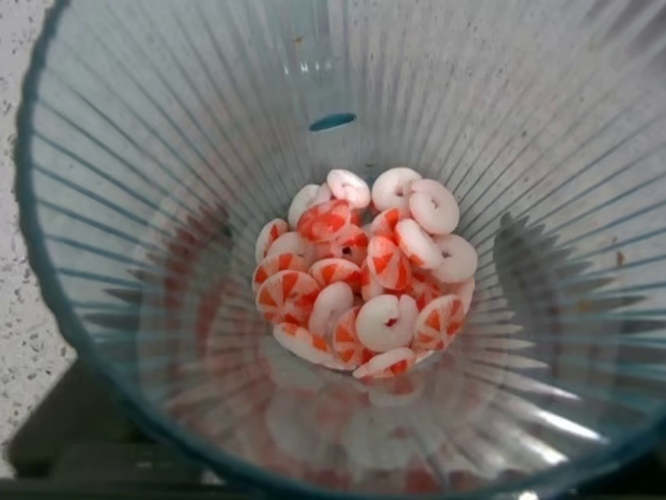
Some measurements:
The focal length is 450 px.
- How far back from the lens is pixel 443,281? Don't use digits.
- thirteen centimetres
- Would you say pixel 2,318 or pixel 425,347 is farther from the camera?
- pixel 2,318
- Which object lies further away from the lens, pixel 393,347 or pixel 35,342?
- pixel 35,342
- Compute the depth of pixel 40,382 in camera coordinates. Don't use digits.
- fifteen centimetres
